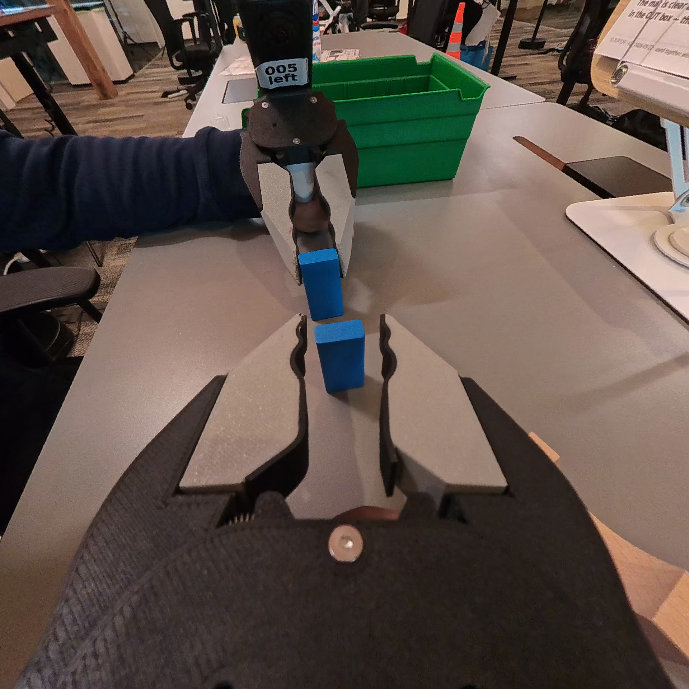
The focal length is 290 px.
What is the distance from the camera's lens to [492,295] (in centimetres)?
27.2

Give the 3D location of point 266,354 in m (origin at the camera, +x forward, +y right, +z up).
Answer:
(0.103, -0.028, -0.004)

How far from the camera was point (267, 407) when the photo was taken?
82 mm

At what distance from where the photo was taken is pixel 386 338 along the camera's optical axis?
0.119m

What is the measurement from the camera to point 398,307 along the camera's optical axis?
0.268 m

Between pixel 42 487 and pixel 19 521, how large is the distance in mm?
19

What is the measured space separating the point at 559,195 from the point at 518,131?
0.234 metres

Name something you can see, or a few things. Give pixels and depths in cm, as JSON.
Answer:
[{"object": "green bin", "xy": [402, 123], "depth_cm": 34.5}, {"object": "grey table", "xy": [522, 298], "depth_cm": 26.7}]

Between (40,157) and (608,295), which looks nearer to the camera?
(608,295)

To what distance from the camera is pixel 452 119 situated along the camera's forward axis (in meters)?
0.345

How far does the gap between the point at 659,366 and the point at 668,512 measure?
11.1 cm

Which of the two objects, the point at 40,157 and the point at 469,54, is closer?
the point at 40,157

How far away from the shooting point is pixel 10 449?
0.918 feet

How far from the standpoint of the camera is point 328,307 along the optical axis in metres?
0.254

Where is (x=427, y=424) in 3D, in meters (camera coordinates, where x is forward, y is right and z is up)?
(0.077, 0.022, -0.021)

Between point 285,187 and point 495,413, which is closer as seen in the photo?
point 495,413

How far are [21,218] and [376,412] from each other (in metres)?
0.414

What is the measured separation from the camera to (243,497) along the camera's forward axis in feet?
0.205
